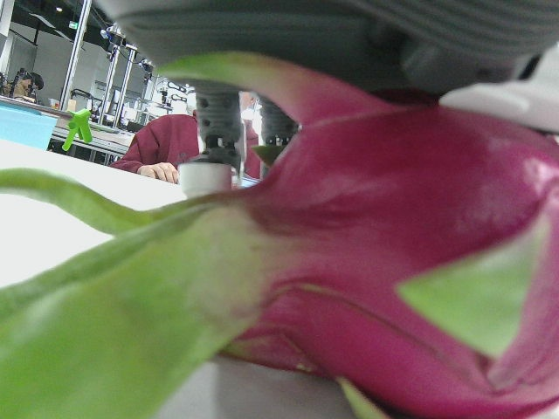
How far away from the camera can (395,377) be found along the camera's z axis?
10.5cm

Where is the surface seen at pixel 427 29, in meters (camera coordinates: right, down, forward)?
(0.024, -0.029, 0.065)

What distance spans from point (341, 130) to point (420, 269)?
41mm

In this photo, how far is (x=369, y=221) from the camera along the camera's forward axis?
103 millimetres

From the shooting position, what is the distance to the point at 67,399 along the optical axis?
0.09m

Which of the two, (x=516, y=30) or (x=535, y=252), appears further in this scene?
(x=535, y=252)

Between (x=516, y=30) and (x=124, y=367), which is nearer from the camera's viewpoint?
(x=516, y=30)

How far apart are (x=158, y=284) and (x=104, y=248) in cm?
1.9

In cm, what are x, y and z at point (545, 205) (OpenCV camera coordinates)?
(6.4, -0.1, 9.7)

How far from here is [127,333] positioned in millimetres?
96

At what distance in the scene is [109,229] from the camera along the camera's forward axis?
0.441 feet

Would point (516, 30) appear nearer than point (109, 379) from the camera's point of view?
Yes

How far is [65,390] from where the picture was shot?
0.283 ft

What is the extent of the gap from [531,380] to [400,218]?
2.16 inches

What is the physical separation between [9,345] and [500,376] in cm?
11.7

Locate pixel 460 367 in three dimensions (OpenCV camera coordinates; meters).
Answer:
(0.045, 0.040, 0.102)

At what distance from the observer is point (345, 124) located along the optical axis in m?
0.11

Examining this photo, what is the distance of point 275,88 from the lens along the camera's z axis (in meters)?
0.09

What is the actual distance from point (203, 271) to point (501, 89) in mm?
80

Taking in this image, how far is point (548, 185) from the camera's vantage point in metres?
0.10
